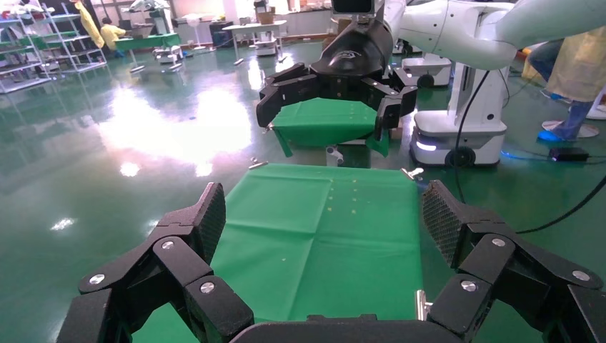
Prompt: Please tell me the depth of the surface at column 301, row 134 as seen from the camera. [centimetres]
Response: 143.0

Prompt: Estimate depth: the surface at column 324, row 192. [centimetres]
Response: 95.9

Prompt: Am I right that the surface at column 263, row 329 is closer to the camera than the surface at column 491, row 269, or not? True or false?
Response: True.

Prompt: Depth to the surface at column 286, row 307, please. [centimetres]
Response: 62.6

